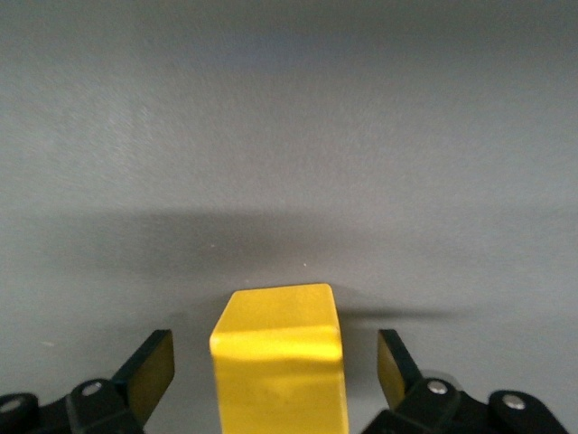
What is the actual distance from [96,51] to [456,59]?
17.2cm

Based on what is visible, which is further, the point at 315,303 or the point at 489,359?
the point at 489,359

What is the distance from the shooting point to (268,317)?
5.20 inches

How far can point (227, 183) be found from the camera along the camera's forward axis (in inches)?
6.76

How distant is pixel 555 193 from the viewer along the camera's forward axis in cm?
17.0

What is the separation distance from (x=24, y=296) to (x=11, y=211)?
1.75 inches

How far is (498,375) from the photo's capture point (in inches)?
7.07

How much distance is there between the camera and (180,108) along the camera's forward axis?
6.63 inches

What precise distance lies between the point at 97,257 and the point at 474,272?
0.625ft

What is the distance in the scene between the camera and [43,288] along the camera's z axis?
0.179 metres

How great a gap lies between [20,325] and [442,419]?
203mm

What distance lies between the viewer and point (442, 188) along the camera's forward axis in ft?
0.559

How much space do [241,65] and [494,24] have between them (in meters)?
0.121

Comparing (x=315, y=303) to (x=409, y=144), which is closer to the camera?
(x=315, y=303)

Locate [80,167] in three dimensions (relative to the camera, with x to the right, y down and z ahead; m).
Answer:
(-0.105, -0.025, 0.172)

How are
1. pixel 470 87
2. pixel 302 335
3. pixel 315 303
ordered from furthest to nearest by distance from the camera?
pixel 470 87 → pixel 315 303 → pixel 302 335

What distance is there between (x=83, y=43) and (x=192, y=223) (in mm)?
101

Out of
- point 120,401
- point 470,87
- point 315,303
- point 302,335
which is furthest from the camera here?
point 470,87

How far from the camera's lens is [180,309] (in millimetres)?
179

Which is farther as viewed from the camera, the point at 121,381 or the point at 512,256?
the point at 512,256

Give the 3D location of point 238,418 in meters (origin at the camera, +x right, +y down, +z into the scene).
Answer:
(-0.018, 0.069, 0.119)

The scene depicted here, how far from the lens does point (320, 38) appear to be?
0.164 metres

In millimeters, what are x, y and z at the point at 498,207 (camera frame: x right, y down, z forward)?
(102, -5, 171)
